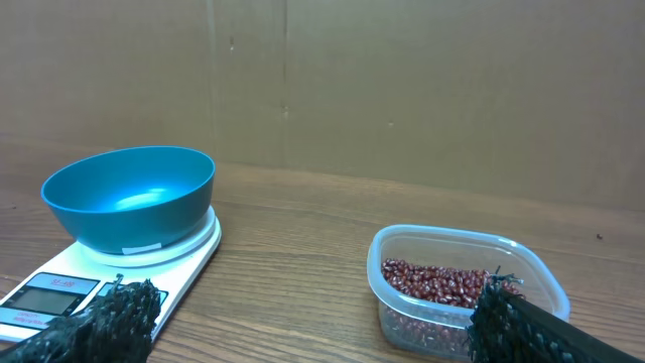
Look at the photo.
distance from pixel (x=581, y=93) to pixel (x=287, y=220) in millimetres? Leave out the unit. 501
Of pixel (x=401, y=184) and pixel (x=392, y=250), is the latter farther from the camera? No.
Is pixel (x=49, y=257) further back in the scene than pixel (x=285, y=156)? No.
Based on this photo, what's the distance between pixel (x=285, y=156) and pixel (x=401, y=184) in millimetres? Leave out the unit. 229
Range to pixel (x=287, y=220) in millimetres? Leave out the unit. 481
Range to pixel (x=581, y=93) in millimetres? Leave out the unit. 513
